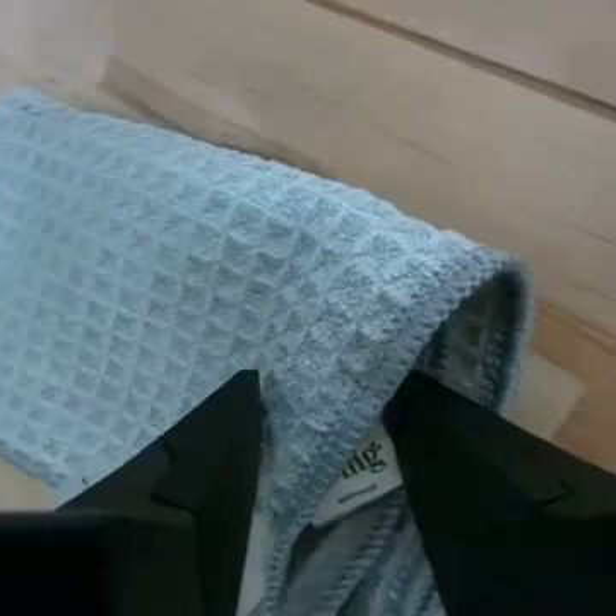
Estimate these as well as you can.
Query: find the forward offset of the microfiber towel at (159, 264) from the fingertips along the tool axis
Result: 2.1 cm
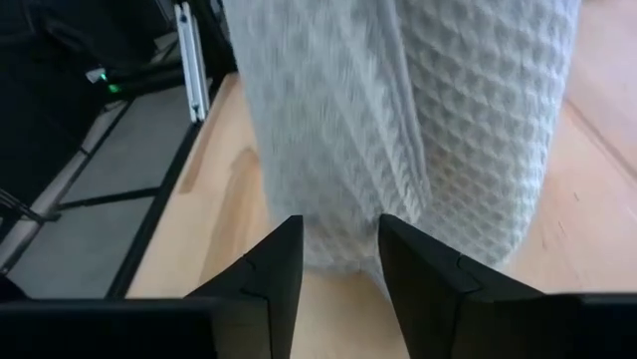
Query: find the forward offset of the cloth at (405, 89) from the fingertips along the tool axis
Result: 1.2 cm
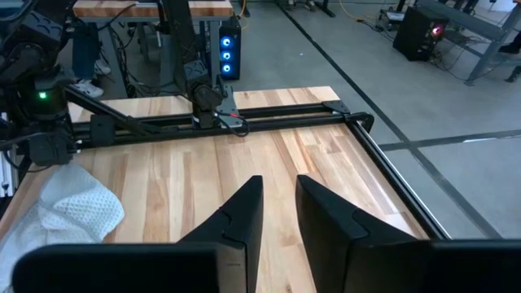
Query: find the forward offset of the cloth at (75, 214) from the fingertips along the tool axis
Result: 25.7 cm
